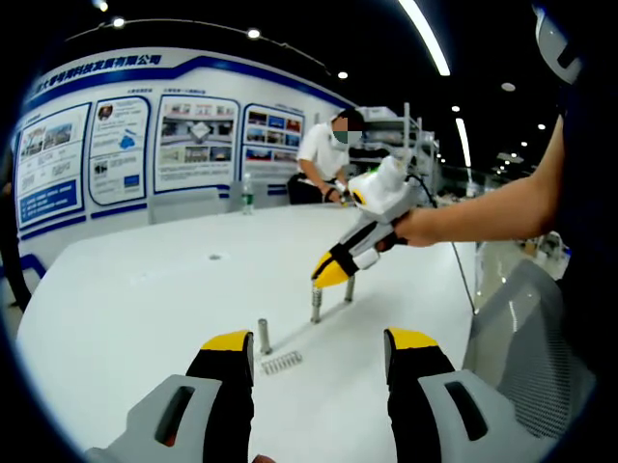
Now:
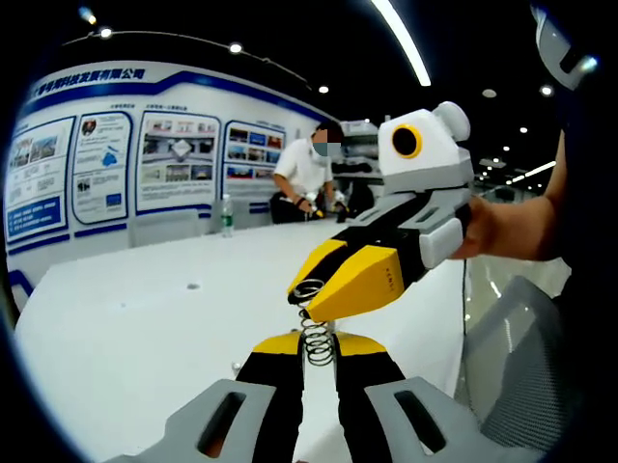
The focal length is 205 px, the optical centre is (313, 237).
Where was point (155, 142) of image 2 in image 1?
[174, 124]
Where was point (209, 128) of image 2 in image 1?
[227, 111]
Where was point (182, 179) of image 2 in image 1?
[200, 160]
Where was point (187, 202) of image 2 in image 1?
[206, 182]
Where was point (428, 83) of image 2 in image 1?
[447, 73]
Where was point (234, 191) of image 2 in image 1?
[253, 172]
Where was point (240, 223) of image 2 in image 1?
[259, 203]
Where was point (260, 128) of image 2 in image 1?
[279, 112]
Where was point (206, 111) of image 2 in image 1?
[224, 94]
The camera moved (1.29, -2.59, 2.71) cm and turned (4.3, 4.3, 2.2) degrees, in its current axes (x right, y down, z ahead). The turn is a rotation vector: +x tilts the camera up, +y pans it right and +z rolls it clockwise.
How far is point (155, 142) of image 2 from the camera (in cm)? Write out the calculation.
Same point in image 1: (174, 124)
Lens distortion: too large to triangulate
Estimated depth: about 145.0 cm
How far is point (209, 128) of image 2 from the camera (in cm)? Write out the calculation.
Same point in image 1: (227, 111)
Lens distortion: too large to triangulate
Estimated depth: about 188.6 cm
